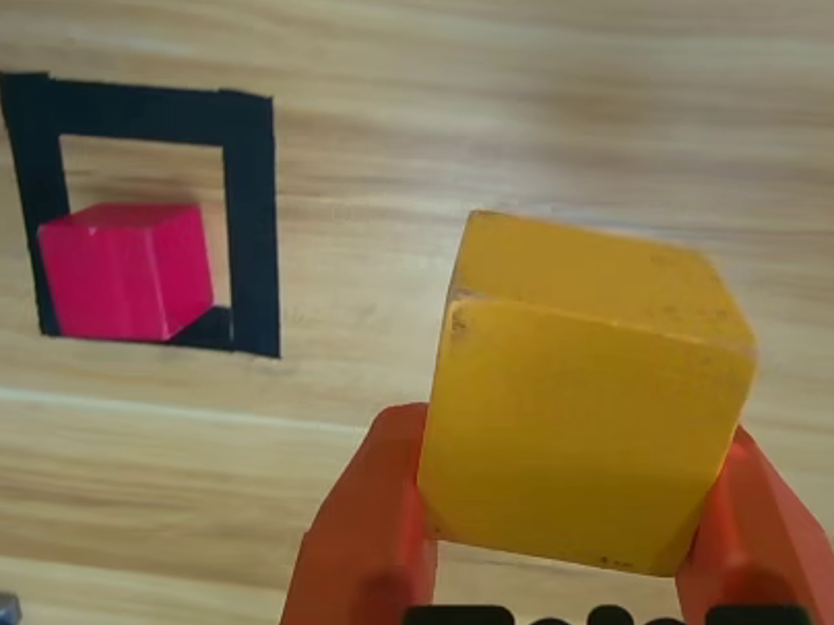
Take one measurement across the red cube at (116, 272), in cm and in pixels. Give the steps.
Real size: about 5.7 cm
Edges: (46, 272), (211, 272)
Size in the image = 211 - 46 = 165 px
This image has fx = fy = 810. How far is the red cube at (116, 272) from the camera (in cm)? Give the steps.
Distance from the camera = focal length * real size / size in the image = 810 * 5.7 / 165 = 28.0 cm
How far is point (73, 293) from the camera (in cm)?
27.4
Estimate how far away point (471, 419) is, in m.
0.114
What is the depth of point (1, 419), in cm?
35.1
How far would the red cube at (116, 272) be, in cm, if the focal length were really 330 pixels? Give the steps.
Distance from the camera = focal length * real size / size in the image = 330 * 5.7 / 165 = 11.4 cm
